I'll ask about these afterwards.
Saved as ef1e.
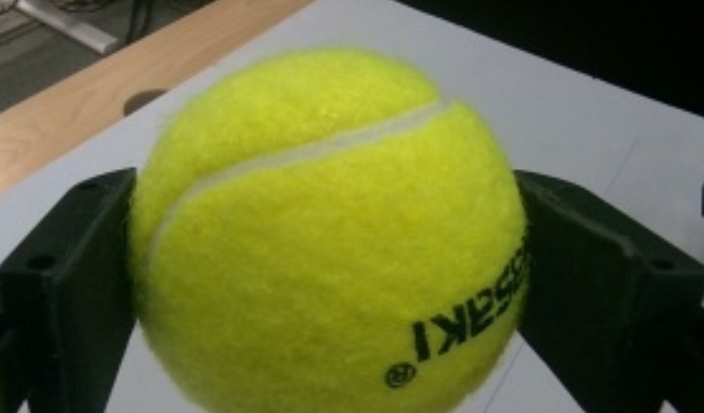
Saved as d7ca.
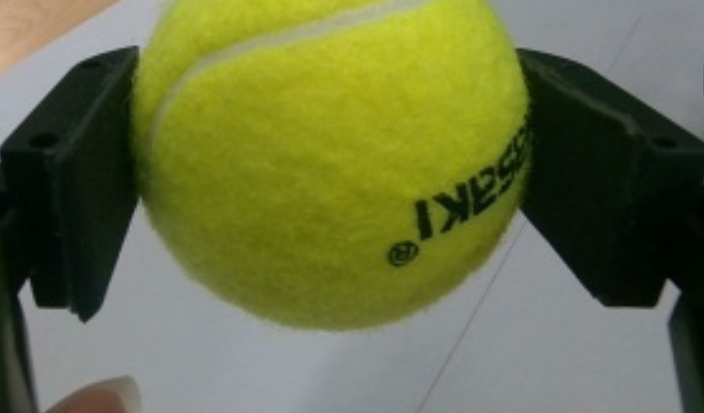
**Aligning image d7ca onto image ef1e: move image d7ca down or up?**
Down

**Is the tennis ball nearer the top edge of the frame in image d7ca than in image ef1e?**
Yes

